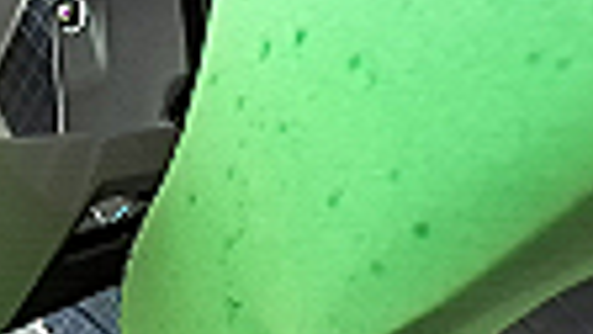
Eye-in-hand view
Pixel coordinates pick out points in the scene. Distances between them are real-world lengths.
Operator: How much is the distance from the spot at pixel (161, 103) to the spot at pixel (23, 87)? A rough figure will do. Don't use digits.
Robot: seven hundred thirty-nine millimetres
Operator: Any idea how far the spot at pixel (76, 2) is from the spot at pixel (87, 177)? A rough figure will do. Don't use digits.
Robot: five hundred twelve millimetres
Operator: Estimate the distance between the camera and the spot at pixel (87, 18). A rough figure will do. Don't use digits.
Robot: six hundred seven millimetres
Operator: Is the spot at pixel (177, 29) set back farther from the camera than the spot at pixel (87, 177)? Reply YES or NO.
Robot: YES
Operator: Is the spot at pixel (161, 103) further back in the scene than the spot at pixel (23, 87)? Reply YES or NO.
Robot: NO
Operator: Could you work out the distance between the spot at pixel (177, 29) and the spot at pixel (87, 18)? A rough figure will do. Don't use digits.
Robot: one hundred fifty-six millimetres
